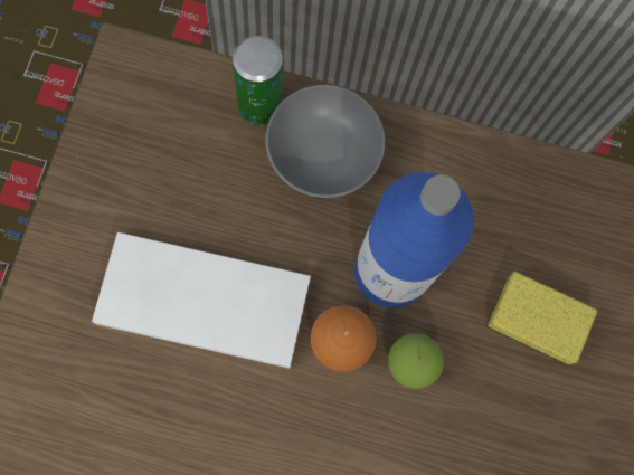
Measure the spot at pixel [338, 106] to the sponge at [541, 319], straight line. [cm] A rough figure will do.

34

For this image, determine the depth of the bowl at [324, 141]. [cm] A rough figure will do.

104

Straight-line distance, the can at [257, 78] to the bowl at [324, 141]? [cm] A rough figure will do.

15

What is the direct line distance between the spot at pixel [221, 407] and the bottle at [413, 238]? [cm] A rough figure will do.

34

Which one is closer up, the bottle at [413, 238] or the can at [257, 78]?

bottle

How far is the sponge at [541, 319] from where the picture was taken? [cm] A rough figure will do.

98

